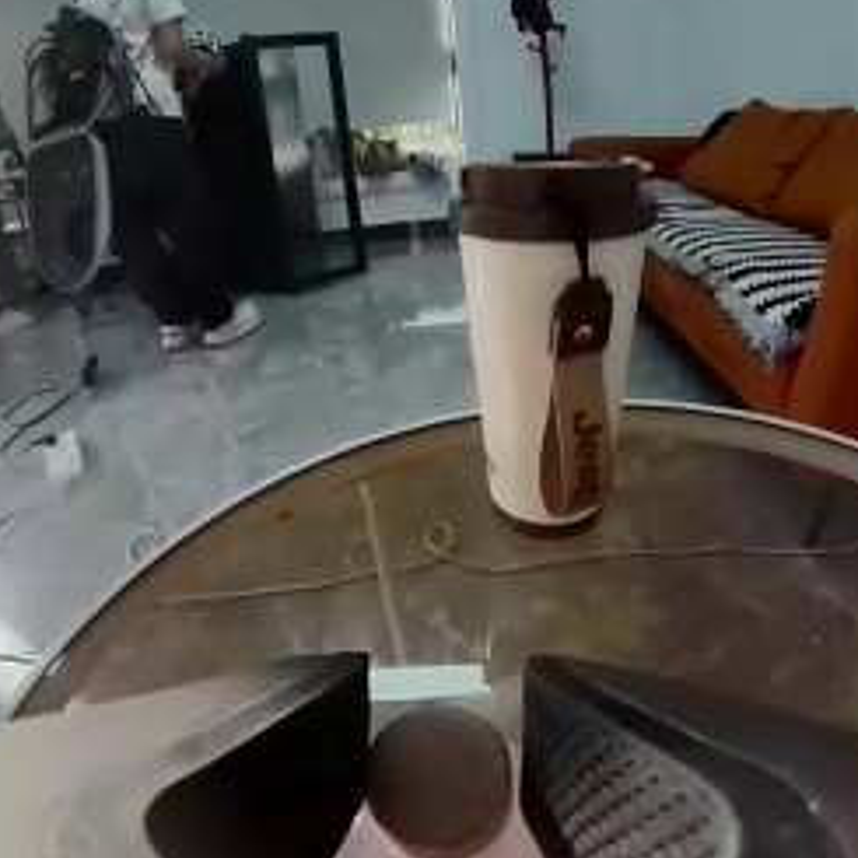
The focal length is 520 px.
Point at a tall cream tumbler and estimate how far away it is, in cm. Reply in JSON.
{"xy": [548, 337], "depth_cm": 20.5}
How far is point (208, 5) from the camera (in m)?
2.37
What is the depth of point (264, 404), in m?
1.40
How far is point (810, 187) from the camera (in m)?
1.09
